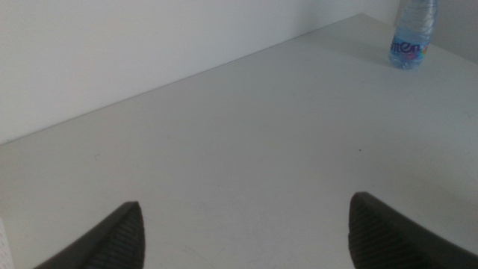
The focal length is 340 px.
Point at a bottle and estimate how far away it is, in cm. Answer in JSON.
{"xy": [415, 26], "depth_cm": 61.5}
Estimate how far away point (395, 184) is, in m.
0.461
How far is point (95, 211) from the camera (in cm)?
46.0
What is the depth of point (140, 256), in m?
0.114
